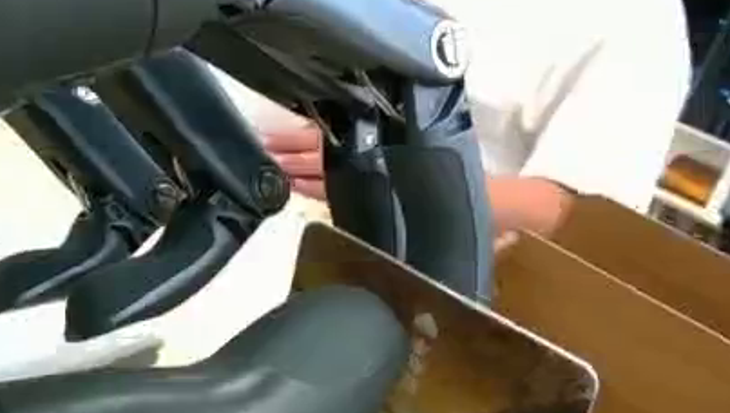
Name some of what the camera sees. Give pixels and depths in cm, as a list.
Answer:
- box wall (725, 388): 21.0 cm

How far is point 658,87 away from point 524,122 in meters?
0.15

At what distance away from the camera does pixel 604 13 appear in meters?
0.86

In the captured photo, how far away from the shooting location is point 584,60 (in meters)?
0.85

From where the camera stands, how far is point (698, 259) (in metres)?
0.24

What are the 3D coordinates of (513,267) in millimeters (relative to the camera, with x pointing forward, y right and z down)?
(246, 47, 19)

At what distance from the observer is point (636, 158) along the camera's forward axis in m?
0.82

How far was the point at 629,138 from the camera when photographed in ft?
2.68

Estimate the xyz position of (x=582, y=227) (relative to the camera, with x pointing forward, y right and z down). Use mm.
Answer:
(257, 72, 7)

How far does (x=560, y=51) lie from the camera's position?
86.4 cm

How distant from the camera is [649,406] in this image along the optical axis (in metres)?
0.22

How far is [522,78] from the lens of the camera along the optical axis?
87.6 centimetres
